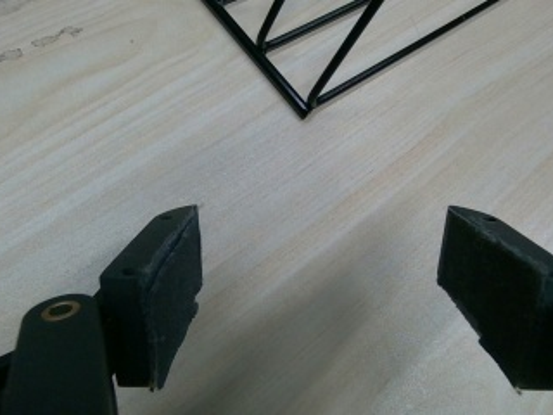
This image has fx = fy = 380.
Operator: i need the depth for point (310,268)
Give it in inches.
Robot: Around 5.1 in.
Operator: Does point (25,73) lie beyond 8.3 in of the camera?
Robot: no
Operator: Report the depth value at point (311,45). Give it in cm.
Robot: It's roughly 16.3 cm from the lens.
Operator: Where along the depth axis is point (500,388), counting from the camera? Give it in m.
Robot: Point (500,388) sits about 0.122 m away.
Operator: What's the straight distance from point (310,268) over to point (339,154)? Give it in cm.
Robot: Approximately 4.7 cm.
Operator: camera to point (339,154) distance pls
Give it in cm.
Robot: That's 14.6 cm.
